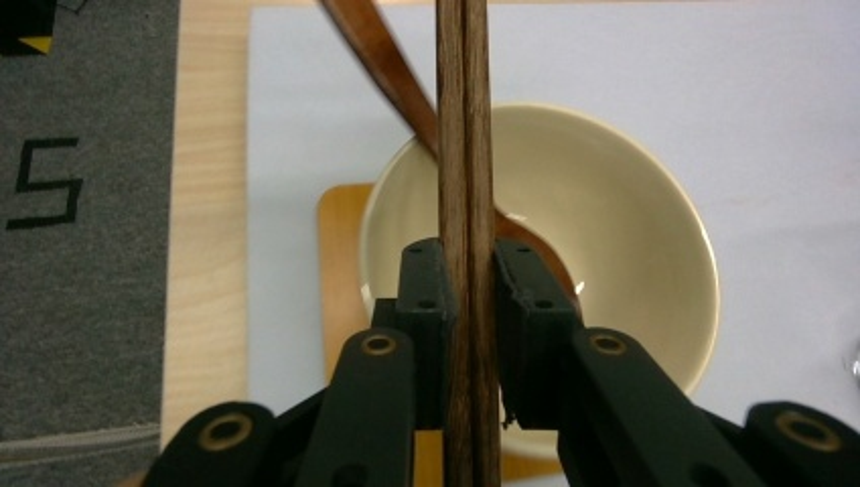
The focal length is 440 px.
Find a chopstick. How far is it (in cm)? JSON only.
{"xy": [467, 228], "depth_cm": 8.8}
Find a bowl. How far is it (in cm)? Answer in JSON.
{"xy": [583, 187], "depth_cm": 18.6}
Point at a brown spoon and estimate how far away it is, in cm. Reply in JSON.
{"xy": [412, 102], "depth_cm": 14.5}
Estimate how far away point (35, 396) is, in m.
0.733
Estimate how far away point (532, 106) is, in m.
0.164
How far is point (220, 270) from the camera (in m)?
0.219
